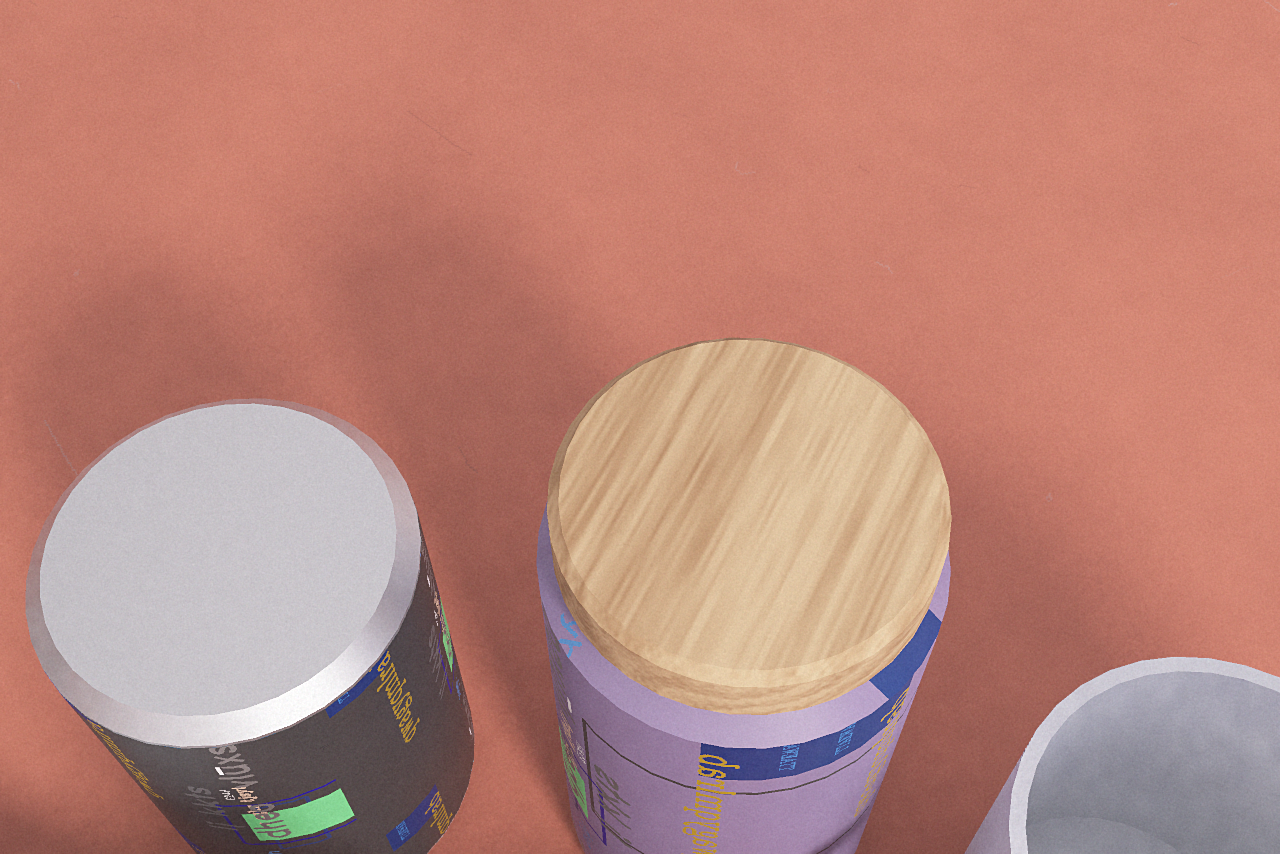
Need depth of the jar located at (738, 598) from the camera.
A. 337 millimetres
B. 231 millimetres
B. 231 millimetres
How far apart, point to point, are the can located at (258, 632) and the jar located at (738, 598)?
A. 59 millimetres
B. 92 millimetres
B. 92 millimetres
What depth does the camera see the point at (637, 570) at?
A. 234 millimetres
B. 73 millimetres
C. 159 millimetres
D. 108 millimetres
A. 234 millimetres
Give me the range from the camera to the can located at (258, 632).
A. 267 millimetres
B. 693 millimetres
C. 430 millimetres
A. 267 millimetres
Which is nearer in depth, the point at (140, 119) or the point at (121, 630)?
A. the point at (140, 119)
B. the point at (121, 630)
B. the point at (121, 630)
Along the viewing direction, how far away is the point at (1058, 489)?
A. 152 millimetres
B. 409 millimetres
C. 249 millimetres
B. 409 millimetres
For my depth test, please say which of the point at (294, 431) and the point at (497, 215) is the farther object.
A. the point at (294, 431)
B. the point at (497, 215)
B. the point at (497, 215)
